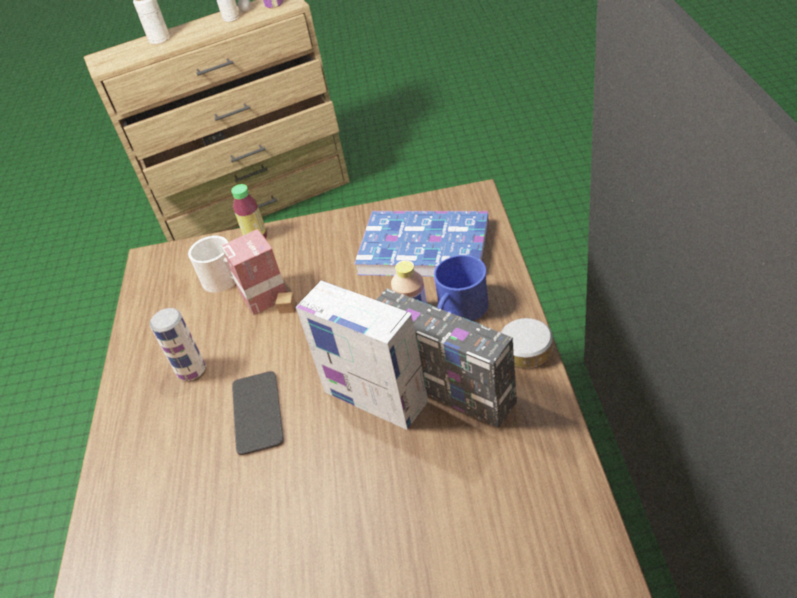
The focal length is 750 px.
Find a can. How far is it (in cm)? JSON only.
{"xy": [177, 344], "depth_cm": 124.7}
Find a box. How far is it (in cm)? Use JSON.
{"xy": [365, 353], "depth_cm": 108.4}
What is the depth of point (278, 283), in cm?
139.5
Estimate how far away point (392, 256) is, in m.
1.428
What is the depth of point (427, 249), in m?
1.428
